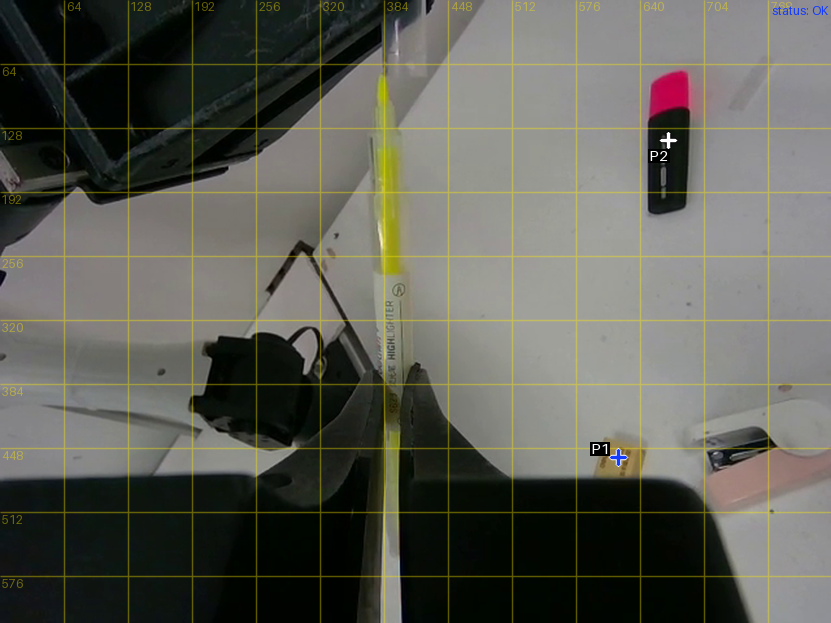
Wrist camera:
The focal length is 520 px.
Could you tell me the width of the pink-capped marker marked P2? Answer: About 0.026 meters.
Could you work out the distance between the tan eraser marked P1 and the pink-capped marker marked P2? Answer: I'd say 0.211 meters.
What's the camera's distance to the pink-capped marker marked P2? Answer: Close to 0.342 meters.
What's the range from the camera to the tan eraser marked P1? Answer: I'd say 0.295 meters.
